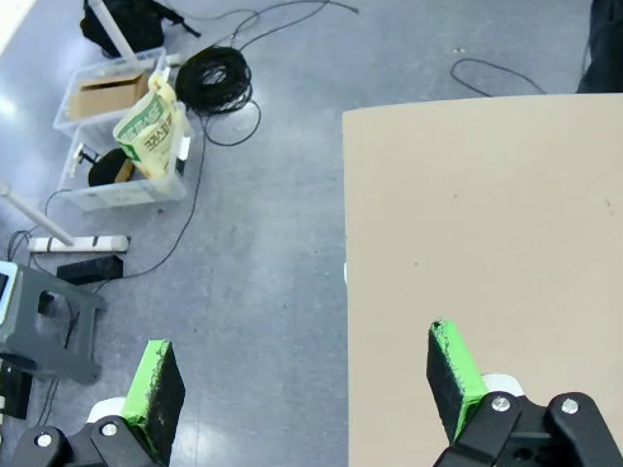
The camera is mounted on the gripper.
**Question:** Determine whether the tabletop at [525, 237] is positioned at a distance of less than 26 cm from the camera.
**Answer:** nope

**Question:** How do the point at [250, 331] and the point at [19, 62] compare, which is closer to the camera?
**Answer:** point at [250, 331]

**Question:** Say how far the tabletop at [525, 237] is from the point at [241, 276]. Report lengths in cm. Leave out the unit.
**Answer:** 117.0

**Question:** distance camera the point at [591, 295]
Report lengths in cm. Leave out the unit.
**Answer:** 43.1

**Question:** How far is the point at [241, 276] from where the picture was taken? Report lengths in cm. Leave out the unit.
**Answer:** 153.6

